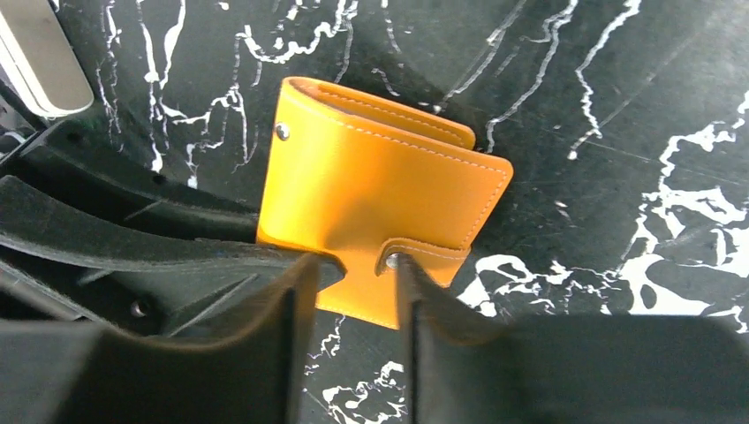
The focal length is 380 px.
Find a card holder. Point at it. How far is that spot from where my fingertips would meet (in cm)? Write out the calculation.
Where the fingertips would meet: pixel (354, 261), depth ≈ 14.9 cm
Card holder: pixel (383, 189), depth ≈ 13.3 cm
Forward = object depth - fingertip depth = 13.3 - 14.9 = -1.6 cm
Right of the fingertips ≈ 1.1 cm
Down from the fingertips ≈ -2.7 cm
Distance = √(forward² + right² + down²) = √((-1.6)² + 1.1² + (-2.7)²) = 3.3 cm
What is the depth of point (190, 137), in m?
0.222
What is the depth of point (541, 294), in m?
0.150
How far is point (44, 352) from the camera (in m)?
0.032
